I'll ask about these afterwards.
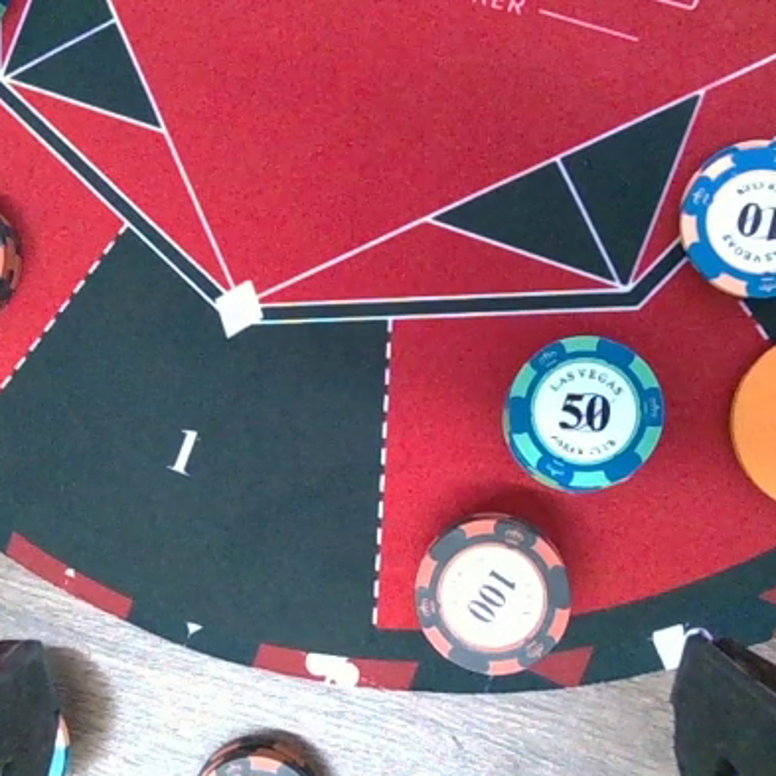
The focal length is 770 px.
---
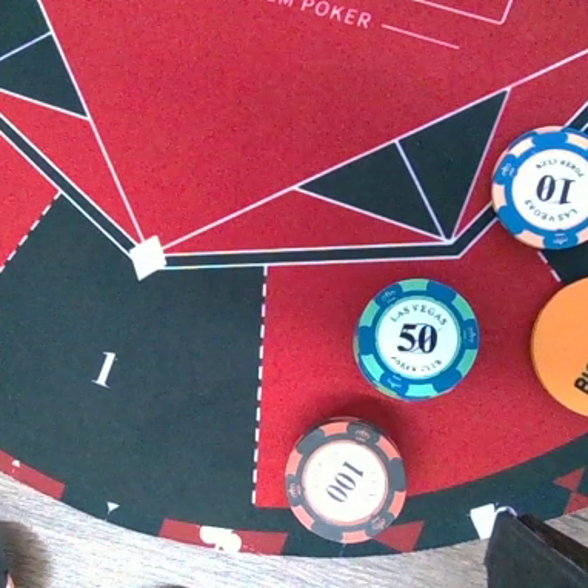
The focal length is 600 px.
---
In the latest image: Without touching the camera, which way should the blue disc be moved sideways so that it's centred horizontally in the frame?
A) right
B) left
B
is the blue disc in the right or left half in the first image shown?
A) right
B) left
A
